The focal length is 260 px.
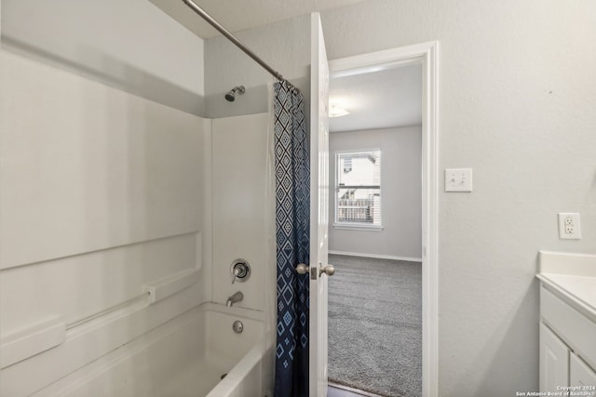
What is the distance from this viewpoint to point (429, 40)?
143cm

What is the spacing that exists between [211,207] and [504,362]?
1907mm

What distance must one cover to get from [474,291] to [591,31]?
1.36 m

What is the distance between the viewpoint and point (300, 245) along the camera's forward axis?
1.50m

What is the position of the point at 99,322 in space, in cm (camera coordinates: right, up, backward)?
(-92, -58, -120)

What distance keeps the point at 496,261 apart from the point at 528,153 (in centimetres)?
57

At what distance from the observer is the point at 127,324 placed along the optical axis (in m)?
1.30

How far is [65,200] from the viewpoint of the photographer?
1073 mm

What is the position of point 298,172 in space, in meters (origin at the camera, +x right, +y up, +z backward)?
(0.00, 0.15, -1.50)

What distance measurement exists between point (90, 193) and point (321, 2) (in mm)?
1662

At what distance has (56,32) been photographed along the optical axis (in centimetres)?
118

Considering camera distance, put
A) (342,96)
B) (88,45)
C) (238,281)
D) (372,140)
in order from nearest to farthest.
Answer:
1. (88,45)
2. (238,281)
3. (342,96)
4. (372,140)

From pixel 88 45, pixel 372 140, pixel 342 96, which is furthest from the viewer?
pixel 372 140

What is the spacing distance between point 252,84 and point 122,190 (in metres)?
1.12

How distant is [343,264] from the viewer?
462cm

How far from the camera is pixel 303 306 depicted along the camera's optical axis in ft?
4.85

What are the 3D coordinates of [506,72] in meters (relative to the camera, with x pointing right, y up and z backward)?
(1.06, 0.64, -1.32)

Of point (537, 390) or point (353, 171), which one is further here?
point (353, 171)

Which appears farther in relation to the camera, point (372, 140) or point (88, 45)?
point (372, 140)

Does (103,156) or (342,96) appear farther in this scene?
(342,96)

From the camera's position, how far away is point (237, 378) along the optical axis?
1.18m

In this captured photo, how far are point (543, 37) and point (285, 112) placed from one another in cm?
133

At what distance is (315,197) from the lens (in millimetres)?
1090
